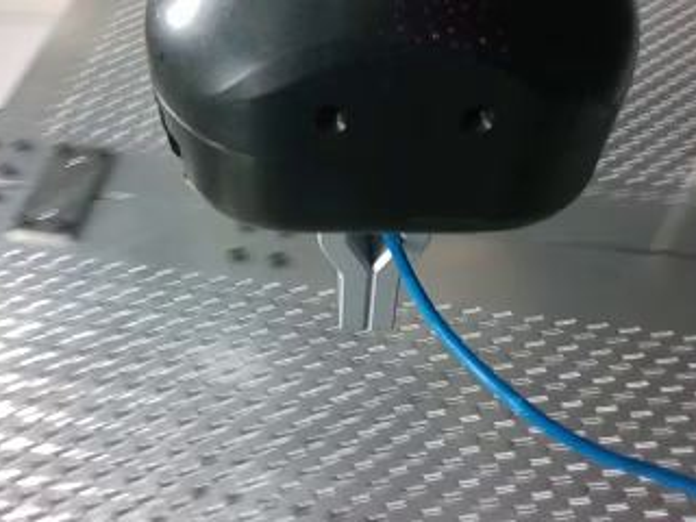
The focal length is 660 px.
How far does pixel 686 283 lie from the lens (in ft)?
1.51

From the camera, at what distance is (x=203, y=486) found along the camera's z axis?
380mm

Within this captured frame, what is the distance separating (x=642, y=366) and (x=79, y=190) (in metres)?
0.43

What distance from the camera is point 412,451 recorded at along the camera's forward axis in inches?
15.39

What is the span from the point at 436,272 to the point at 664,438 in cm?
17.4

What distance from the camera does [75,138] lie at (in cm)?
56.5

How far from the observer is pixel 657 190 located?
1.690 ft

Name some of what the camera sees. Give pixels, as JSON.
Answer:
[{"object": "cable", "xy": [505, 396]}]

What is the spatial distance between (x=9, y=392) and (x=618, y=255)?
42.4 cm

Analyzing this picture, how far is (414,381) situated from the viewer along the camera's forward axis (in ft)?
1.37

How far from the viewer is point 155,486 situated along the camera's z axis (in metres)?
0.38

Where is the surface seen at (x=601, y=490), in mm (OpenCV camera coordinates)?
(142, 129, 375)

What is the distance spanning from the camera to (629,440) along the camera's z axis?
0.39 meters

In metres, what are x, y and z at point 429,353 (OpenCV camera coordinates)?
(0.053, 0.060, 0.431)

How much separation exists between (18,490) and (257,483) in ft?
0.47

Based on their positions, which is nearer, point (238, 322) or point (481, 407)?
point (481, 407)

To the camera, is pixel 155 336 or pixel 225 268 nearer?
pixel 155 336

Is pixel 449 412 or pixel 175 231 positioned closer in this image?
pixel 449 412
